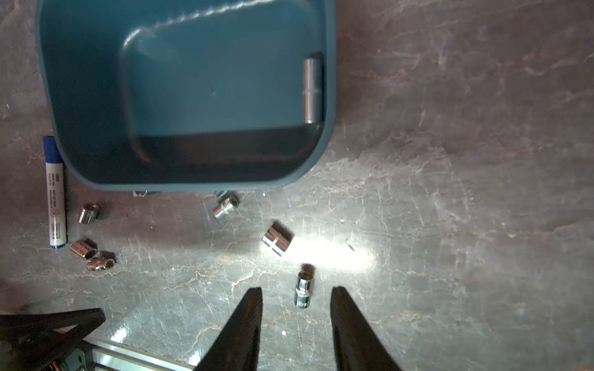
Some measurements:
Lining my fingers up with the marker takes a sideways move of 0.32 m left.
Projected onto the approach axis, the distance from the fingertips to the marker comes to 0.17 m.
